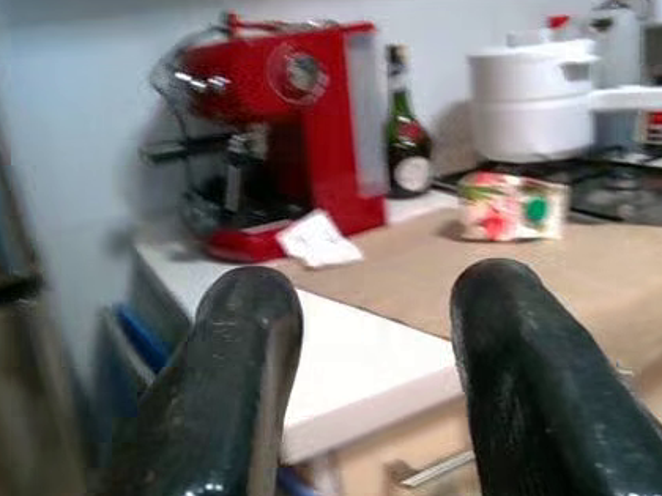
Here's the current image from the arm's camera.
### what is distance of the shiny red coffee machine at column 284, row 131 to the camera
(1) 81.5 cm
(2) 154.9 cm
1

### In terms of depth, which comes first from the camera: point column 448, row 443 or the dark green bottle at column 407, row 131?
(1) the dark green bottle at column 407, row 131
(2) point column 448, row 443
2

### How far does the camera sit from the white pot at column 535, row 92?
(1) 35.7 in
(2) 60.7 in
1

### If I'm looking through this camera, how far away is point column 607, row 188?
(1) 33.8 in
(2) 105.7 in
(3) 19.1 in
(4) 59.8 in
1

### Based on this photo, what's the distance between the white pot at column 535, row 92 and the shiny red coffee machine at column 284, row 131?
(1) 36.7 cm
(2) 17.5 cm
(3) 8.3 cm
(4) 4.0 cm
1

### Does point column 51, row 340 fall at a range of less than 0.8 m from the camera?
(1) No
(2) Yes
2

